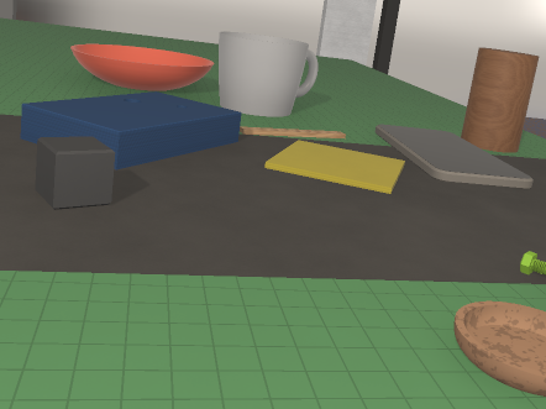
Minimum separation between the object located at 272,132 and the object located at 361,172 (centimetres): 3.1
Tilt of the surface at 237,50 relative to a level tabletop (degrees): 86
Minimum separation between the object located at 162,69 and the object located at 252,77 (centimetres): 2.1
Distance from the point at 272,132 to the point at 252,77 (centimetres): 8.4
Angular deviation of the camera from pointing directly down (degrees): 72
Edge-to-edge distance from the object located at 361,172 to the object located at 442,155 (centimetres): 1.0
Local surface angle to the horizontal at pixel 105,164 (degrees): 90
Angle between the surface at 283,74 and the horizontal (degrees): 83
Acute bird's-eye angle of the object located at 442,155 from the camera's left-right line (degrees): 82
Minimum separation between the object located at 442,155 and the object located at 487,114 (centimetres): 1.2
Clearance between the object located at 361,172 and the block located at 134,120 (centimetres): 3.9
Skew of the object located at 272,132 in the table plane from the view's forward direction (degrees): 66
